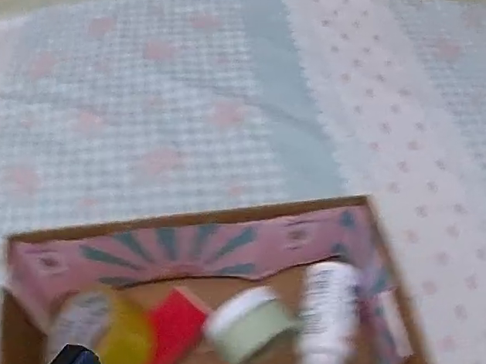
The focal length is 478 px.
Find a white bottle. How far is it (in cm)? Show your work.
Position in the image: (327, 319)
Opposite edges: (300, 318), (359, 325)
Apparent span = √((359 - 300)² + (325 - 318)²) = 59 px
Real span ≈ 5.1 cm
Distance = focal length · real span / apparent span = 478 · 5.1 / 59 = 41.3 cm
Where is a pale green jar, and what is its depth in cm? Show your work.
Position in the image: (250, 326)
Opposite edges: (213, 349), (283, 301)
Apparent span = √((283 - 213)² + (349 - 301)²) = 85 px
Real span ≈ 7.1 cm
Distance = focal length · real span / apparent span = 478 · 7.1 / 85 = 39.9 cm
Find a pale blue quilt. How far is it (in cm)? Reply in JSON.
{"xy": [226, 114], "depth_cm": 58.5}
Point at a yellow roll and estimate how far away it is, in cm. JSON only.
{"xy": [125, 354], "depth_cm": 35.1}
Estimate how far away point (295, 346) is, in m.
0.422
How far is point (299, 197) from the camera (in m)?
0.524
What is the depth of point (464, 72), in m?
0.688
